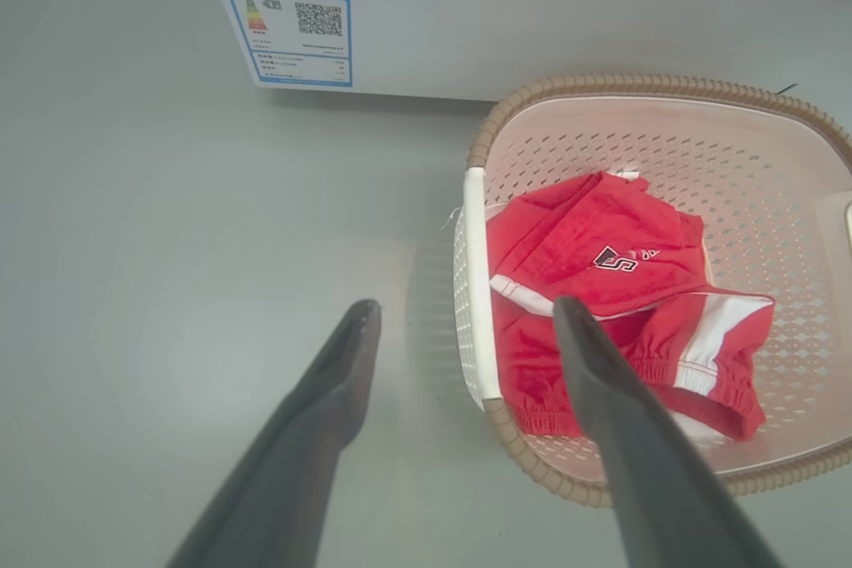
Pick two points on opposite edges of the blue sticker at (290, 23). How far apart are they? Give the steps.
True span ~ 6.9 cm
Edge pixels: (238, 21), (349, 26)
Apparent span = sqrt((349 - 238)**2 + (26 - 21)**2) = 111 px
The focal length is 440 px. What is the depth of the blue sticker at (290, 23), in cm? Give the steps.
Distance from the camera = focal length * true span / apparent span = 440 * 6.9 / 111 = 27.4 cm
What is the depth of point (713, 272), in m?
0.411
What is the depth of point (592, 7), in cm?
27.0
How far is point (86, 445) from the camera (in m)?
0.297
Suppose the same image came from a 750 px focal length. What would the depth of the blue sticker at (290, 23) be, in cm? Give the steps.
Distance from the camera = focal length * true span / apparent span = 750 * 6.9 / 111 = 46.6 cm
